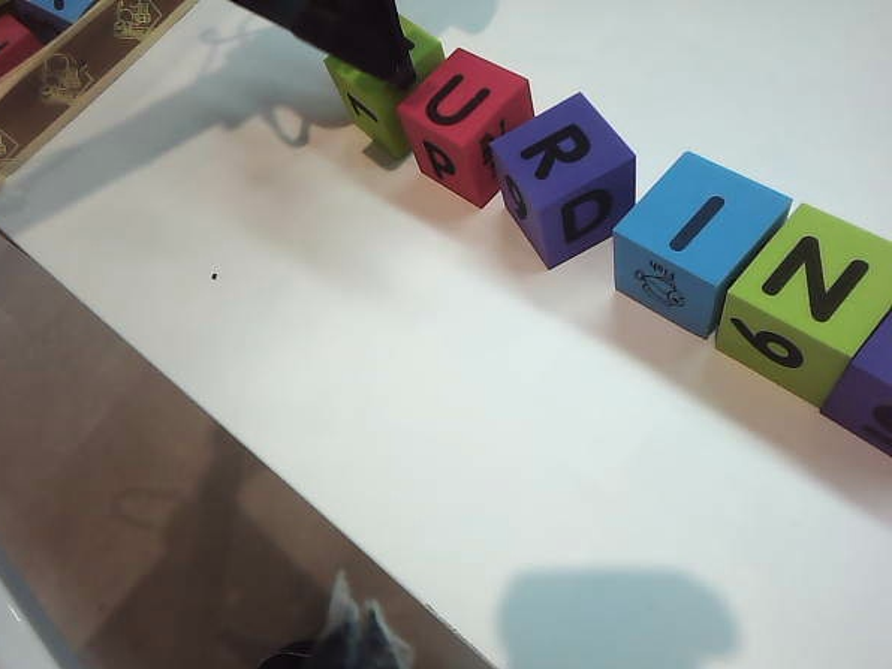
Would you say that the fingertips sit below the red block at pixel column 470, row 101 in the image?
yes
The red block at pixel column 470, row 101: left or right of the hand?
right
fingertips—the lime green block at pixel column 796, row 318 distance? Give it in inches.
8.9
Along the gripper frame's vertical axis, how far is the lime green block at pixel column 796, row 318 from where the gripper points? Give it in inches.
1.6 down
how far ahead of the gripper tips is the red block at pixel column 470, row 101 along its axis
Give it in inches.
12.0
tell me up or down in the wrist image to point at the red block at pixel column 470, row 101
up
